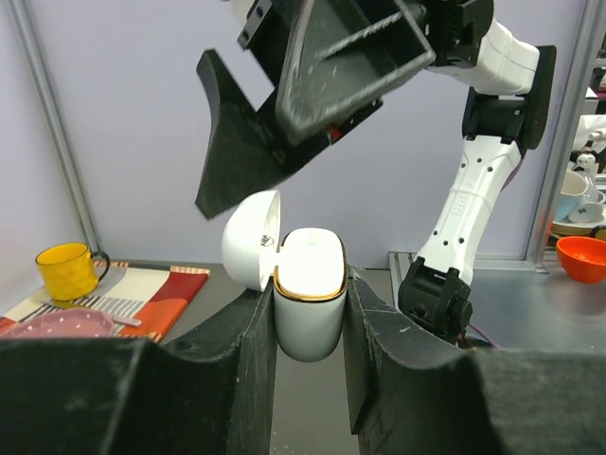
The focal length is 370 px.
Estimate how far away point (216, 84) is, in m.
0.238
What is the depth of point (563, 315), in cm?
61.5
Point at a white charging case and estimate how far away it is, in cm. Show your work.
Position in the image: (308, 267)
Edge pixels: (244, 200), (340, 334)
Size in the image = √((340 − 244)² + (334 − 200)²) = 165 px
Real size ≈ 5.3 cm
Depth = focal length × real size ÷ size in the image = 370 × 5.3 ÷ 165 = 11.9 cm
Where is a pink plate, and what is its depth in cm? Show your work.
Position in the image: (77, 322)
Edge pixels: (21, 323), (112, 322)
Size in the image = √((112 − 21)² + (323 − 322)²) = 91 px
Real size ≈ 15.6 cm
Depth = focal length × real size ÷ size in the image = 370 × 15.6 ÷ 91 = 63.4 cm
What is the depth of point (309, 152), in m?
0.239
